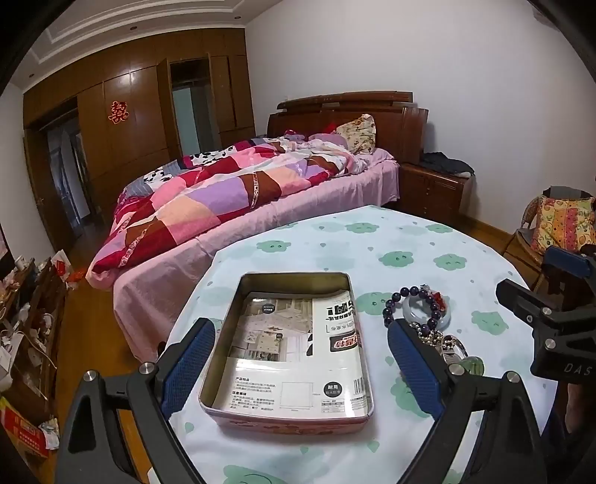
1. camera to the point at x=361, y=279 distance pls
35.0 cm.
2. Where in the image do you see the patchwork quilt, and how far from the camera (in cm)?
x=231, y=193, 92.9 cm
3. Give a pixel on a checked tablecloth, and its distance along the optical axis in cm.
Not in view.
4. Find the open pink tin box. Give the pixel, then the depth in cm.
x=237, y=376, 21.9 cm
